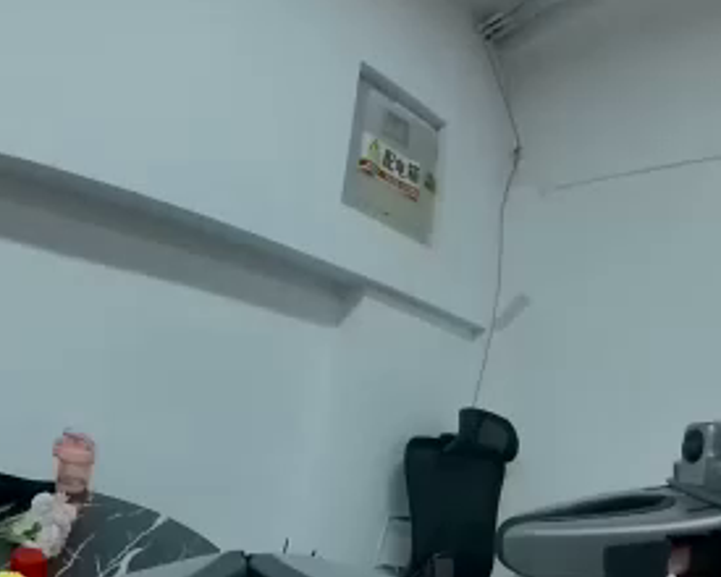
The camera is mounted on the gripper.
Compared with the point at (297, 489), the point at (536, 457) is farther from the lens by 0.2 meters.
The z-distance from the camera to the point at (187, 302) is 1.0 meters.
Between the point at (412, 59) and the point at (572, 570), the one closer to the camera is the point at (572, 570).
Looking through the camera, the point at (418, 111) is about 1.6 meters away.
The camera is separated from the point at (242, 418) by 1.1 meters.
